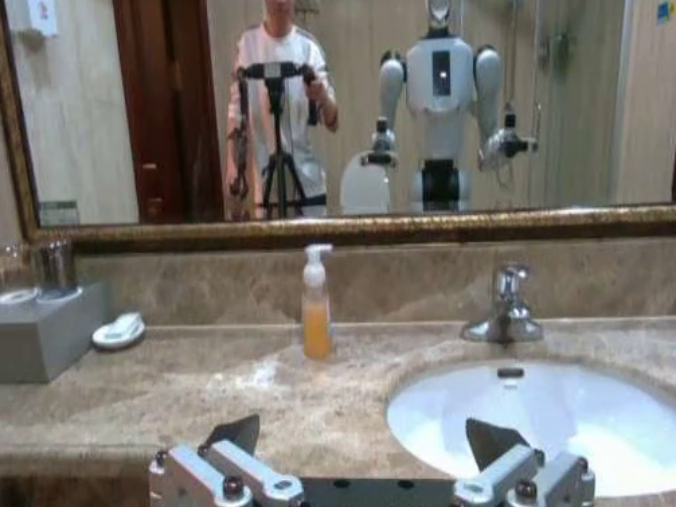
- What's the distance from my viewpoint to the point at (359, 344)?
- 86.3 cm
- What's the distance from my viewpoint to the basin located at (551, 420)?
- 64.6 cm
- What's the distance from my viewpoint to the point at (78, 54)?
- 132.4 cm
- What's the distance from my viewpoint to the point at (43, 460)?
- 62.2 cm
- What's the distance from my viewpoint to the point at (562, 180)?
- 288.3 cm
- What's the distance from my viewpoint to the point at (141, 63)?
- 220.6 cm
